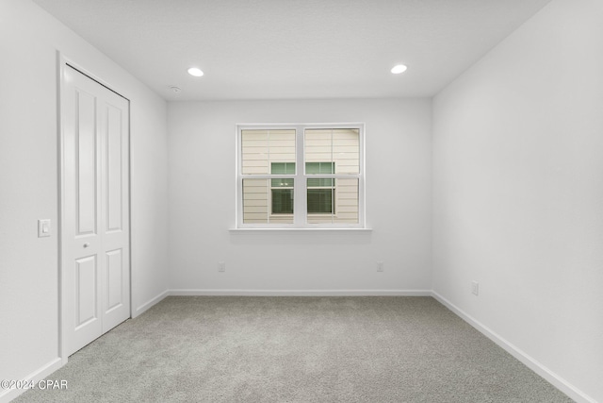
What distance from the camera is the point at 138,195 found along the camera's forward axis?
10.5 feet

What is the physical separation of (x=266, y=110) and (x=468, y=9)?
2.45 metres

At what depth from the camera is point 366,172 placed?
3807mm

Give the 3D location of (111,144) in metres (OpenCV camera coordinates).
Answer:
(-1.83, -0.55, 2.79)

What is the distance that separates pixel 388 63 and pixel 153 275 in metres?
3.53

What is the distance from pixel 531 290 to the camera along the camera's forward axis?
6.99ft

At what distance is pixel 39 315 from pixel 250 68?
104 inches

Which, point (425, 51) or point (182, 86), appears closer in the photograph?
point (425, 51)

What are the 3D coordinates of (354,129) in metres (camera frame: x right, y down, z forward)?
(0.73, -0.98, 3.95)

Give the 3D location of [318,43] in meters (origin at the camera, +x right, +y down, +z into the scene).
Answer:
(0.15, -1.33, 2.45)

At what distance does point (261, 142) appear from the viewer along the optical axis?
3.99 metres

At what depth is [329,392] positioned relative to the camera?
1.87 meters

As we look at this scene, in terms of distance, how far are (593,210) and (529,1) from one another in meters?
1.43

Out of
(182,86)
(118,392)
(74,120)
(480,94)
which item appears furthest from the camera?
(182,86)

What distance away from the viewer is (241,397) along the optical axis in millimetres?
1815

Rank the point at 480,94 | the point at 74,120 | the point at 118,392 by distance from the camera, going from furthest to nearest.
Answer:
the point at 480,94, the point at 74,120, the point at 118,392

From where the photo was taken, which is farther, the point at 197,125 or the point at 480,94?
the point at 197,125

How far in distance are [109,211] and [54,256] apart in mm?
727

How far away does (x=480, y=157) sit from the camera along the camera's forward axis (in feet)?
9.09

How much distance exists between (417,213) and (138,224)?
3378mm

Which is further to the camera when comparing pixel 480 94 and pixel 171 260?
pixel 171 260

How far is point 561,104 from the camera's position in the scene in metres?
1.90

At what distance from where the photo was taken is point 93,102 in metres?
2.55
